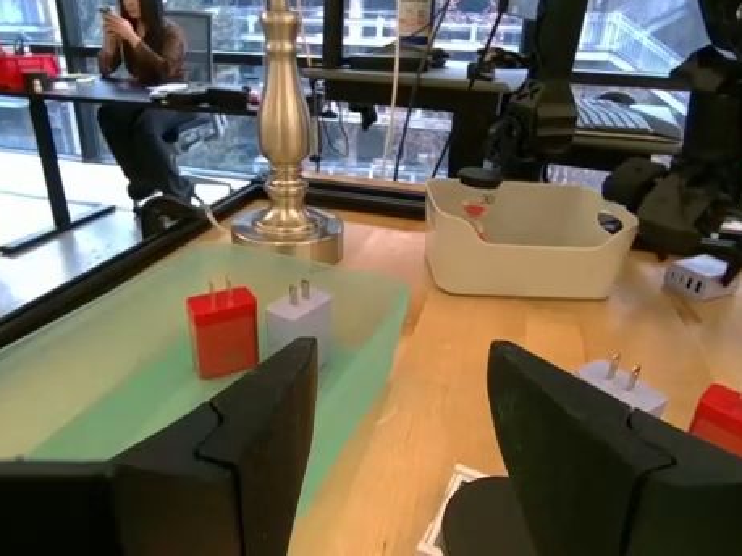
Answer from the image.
Prompt: Report fingertip-to-red block at 223,311 range. I need it in m. Round it.
Response: 0.28 m, roughly.

Prompt: How close are the fingertips to the green tray at 62,400, distance-wise? I need it in m. Round it.
Response: About 0.31 m straight-line.

